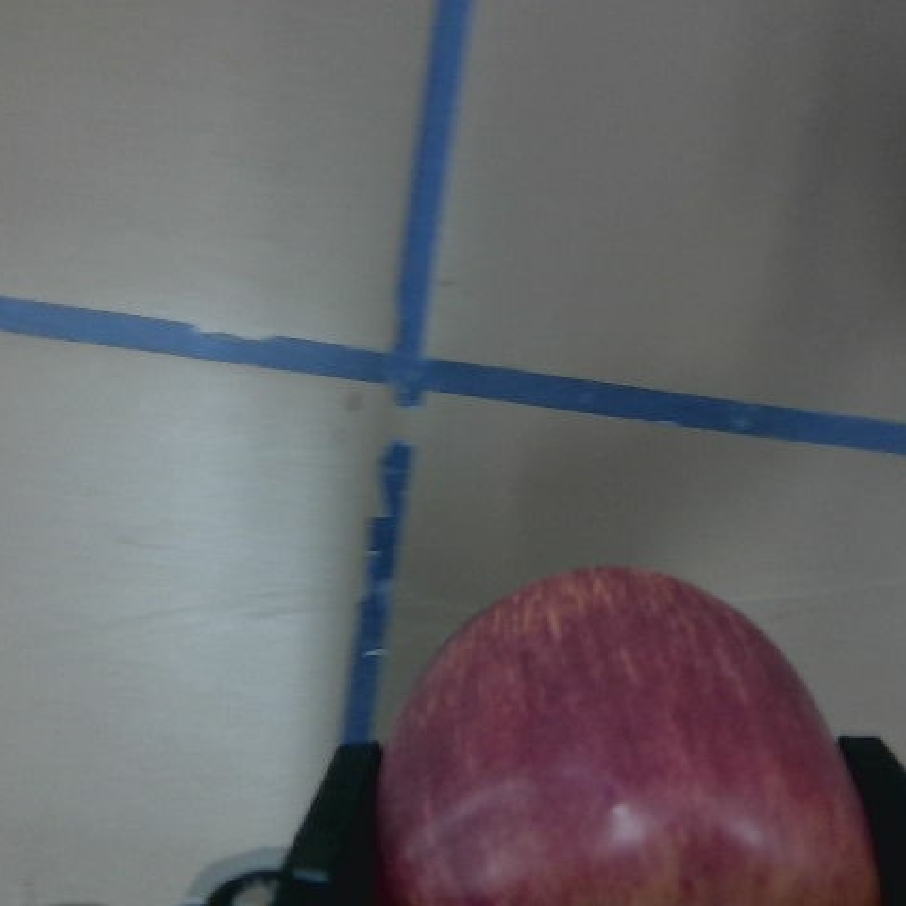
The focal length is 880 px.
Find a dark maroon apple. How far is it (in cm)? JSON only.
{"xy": [610, 740], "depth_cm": 12.1}
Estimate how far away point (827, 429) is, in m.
0.272
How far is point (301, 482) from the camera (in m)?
0.271
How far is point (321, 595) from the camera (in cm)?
27.9
